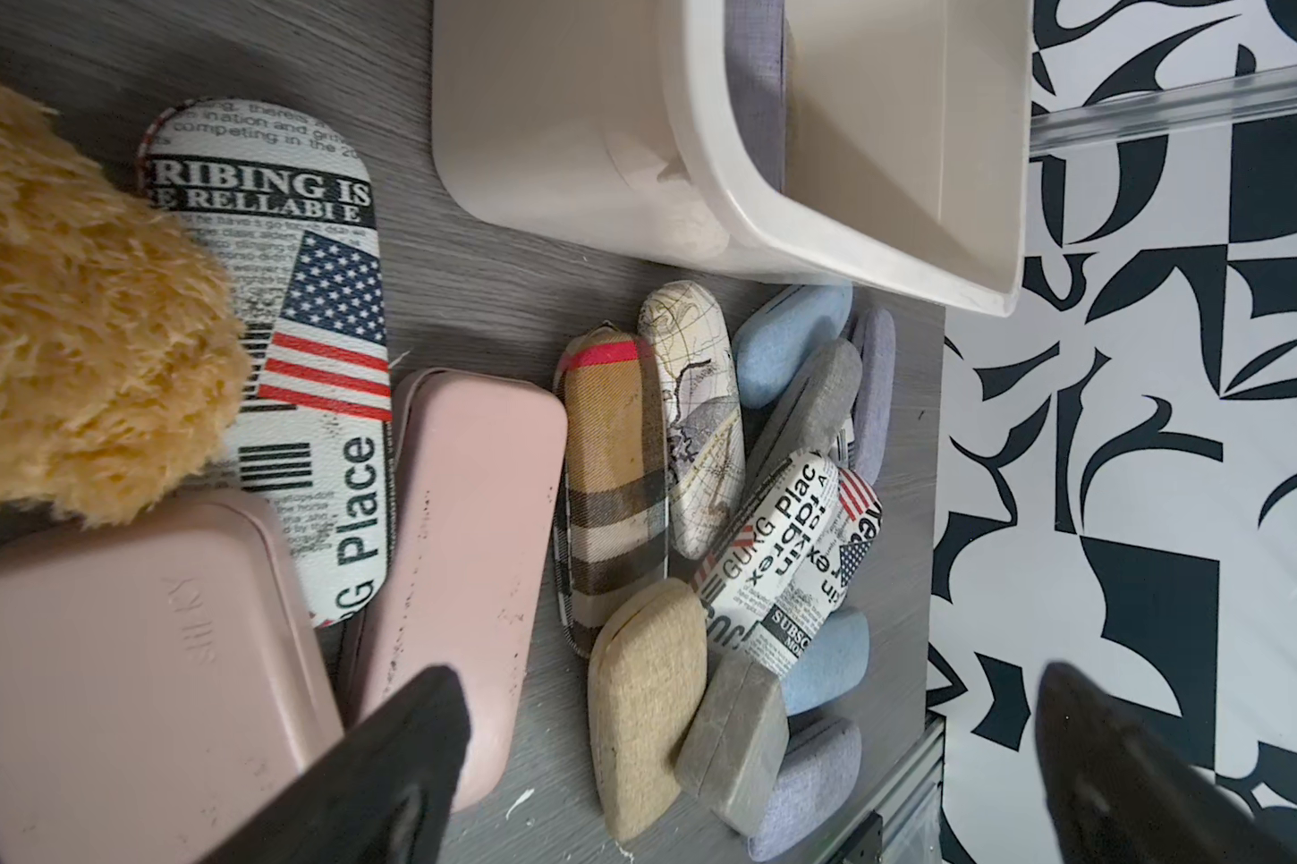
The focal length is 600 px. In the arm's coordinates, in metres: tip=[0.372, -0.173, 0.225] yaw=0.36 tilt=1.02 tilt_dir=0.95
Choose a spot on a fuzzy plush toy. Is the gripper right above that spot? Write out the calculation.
Fuzzy plush toy: pixel (54, 362)
Spot straight below the gripper: (320, 537)
Gap right in the image ≈ -0.062 m
Gap up in the image ≈ 0.052 m
Image right, in the arm's axes = (cos(yaw), sin(yaw)) = (cos(0.36), sin(0.36)) = (0.936, 0.352)
Image up, in the arm's axes = (-sin(yaw), cos(yaw)) = (-0.352, 0.936)
Move = gap right × image right + gap up × image up = -0.062 × (0.936, 0.352) + 0.052 × (-0.352, 0.936) = (-0.076, 0.027) m
New position = tip + move = (0.372, -0.173) + (-0.076, 0.027) = (0.296, -0.146) m
Distance to move = √((-0.076)² + 0.027²) = 0.081 m
Lined up (within 0.02 m)? 0.081 ≥ 0.02, so no
